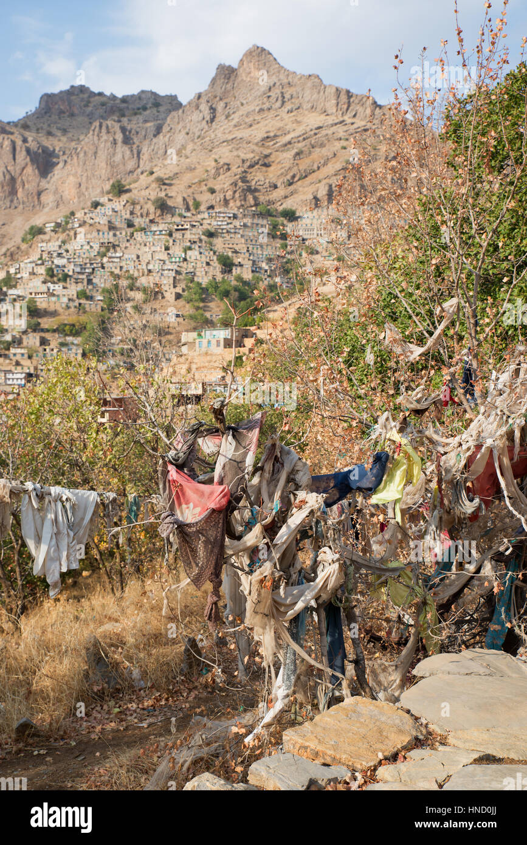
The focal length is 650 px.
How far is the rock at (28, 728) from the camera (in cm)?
640.2
